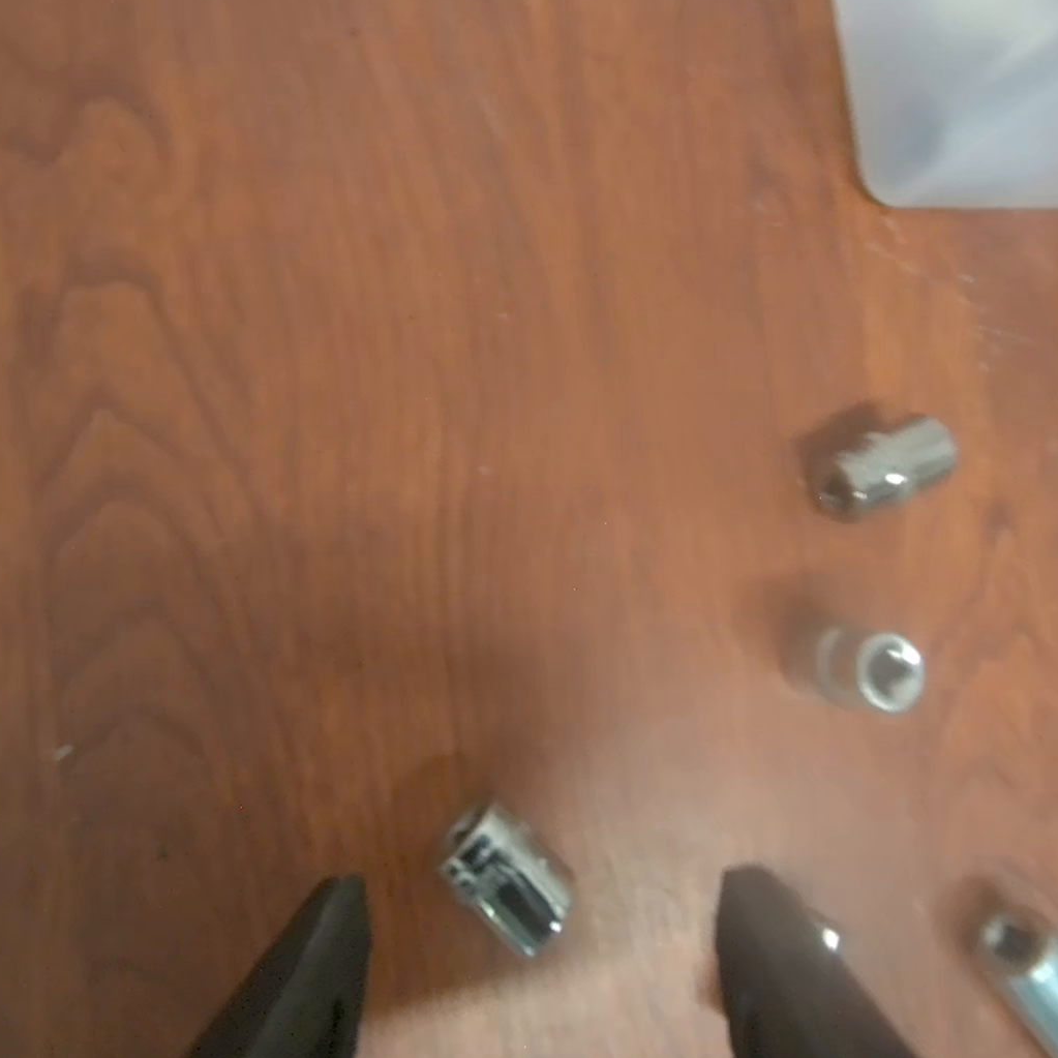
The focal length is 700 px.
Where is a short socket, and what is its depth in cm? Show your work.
Location: (892, 463)
Endpoints: (816, 493), (954, 442)
Apparent size = √((954 − 816)² + (493 − 442)²) = 147 px
True size ≈ 3.0 cm
Distance = focal length × true size / apparent size = 700 × 3.0 / 147 = 14.3 cm
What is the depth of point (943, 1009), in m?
0.15
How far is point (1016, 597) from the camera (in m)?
0.16
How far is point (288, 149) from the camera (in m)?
0.14
